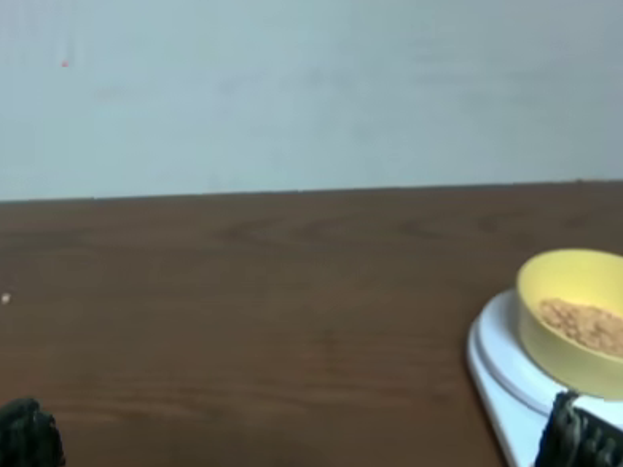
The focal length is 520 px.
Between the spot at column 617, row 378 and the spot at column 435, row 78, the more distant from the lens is the spot at column 435, row 78.
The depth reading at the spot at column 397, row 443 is 34 centimeters.
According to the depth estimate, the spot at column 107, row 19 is 55 centimeters from the camera.
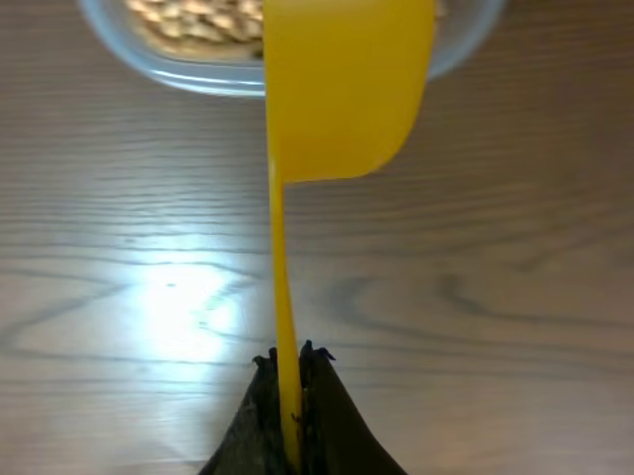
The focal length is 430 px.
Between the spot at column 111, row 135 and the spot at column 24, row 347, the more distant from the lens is the spot at column 24, row 347.
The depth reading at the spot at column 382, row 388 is 33 centimeters.
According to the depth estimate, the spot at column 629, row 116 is 27 centimeters from the camera.
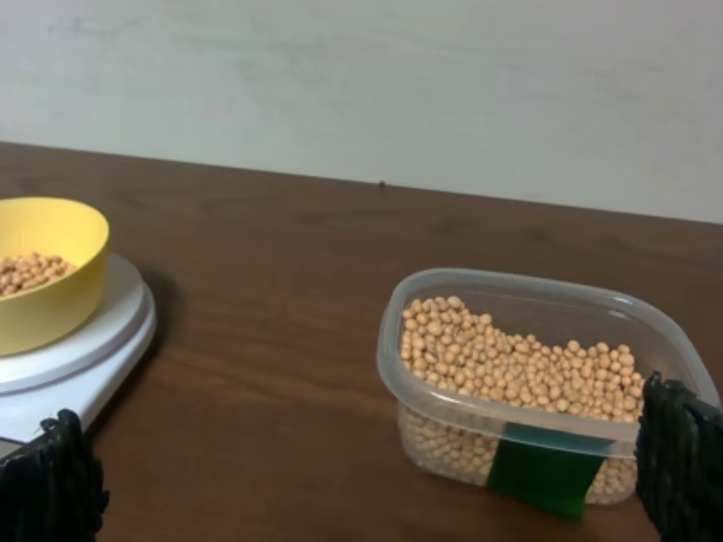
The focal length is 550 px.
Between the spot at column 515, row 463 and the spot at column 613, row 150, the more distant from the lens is the spot at column 613, row 150.
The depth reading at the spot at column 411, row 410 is 26 centimeters.
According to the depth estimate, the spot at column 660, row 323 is 30 centimeters from the camera.
